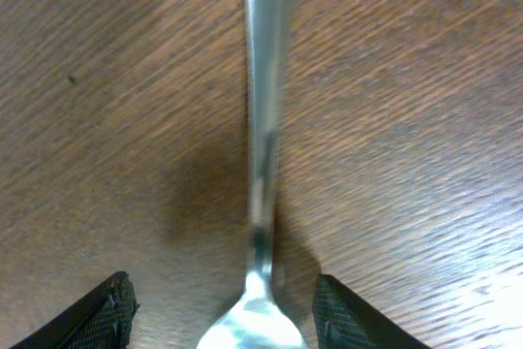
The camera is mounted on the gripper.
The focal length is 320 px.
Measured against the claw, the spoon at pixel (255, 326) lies right.
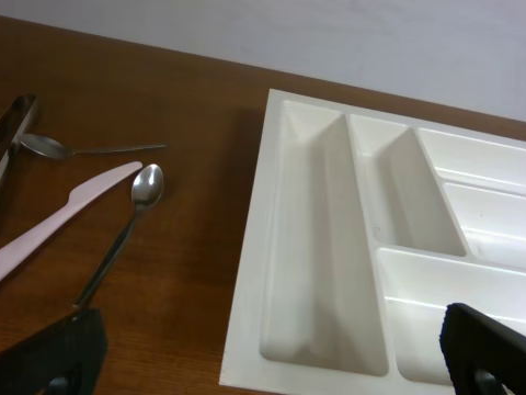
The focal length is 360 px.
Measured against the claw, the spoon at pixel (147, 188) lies left.
